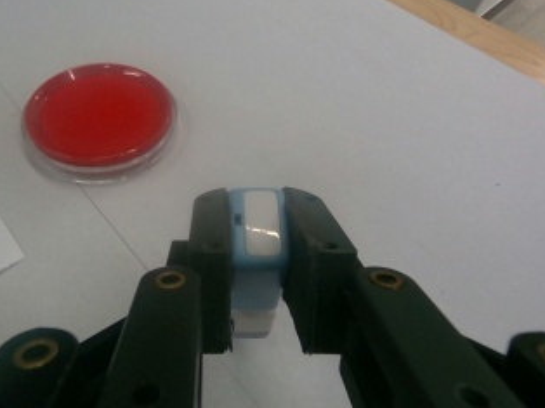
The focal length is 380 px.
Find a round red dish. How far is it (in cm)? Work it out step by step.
Location: (101, 108)
Edge pixels: (25, 118), (172, 118)
Span in the image = 172 - 25 = 147 px
Actual span ≈ 7.5 cm
Depth = focal length · actual span / span in the image = 380 · 7.5 / 147 = 19.4 cm
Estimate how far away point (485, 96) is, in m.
0.255
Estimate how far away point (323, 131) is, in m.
0.223
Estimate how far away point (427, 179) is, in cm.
20.7
